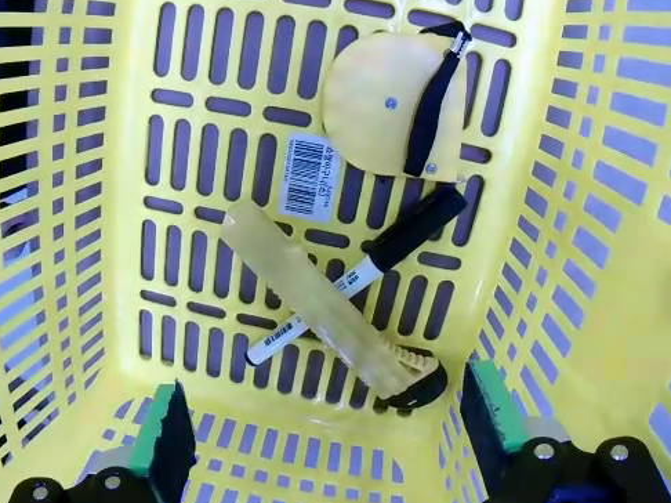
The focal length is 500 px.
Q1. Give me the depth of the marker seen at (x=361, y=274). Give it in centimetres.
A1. 23.2 centimetres

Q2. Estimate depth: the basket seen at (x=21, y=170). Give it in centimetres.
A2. 16.3 centimetres

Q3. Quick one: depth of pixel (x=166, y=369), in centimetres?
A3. 27.2 centimetres

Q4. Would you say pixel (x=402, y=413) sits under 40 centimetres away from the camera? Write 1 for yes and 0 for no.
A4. 1

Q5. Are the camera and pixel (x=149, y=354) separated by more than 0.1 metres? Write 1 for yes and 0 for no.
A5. 1

